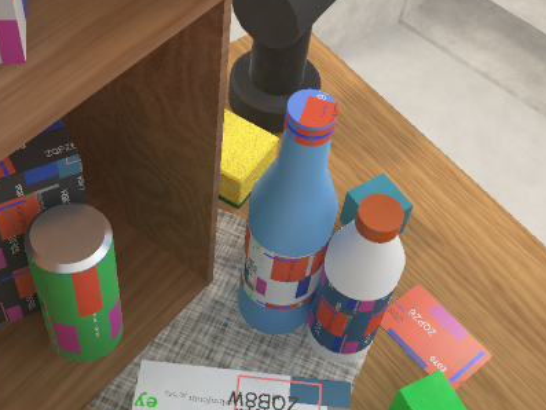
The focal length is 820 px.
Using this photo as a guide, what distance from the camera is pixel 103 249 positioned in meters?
0.521

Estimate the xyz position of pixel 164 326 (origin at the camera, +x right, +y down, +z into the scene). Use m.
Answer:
(-0.084, 0.094, 0.643)

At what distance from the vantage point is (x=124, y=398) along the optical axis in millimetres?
610

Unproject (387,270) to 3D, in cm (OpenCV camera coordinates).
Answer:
(7.6, 4.3, 54.4)

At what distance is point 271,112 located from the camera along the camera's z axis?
747 millimetres

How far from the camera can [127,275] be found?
2.173ft

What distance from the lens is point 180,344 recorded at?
0.639 meters

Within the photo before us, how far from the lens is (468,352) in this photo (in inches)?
25.81

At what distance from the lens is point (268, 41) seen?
0.690 m

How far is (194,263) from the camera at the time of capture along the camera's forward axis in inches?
25.93

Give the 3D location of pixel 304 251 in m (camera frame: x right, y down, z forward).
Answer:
(0.021, 0.031, 0.554)

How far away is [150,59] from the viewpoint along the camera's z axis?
51.3 cm
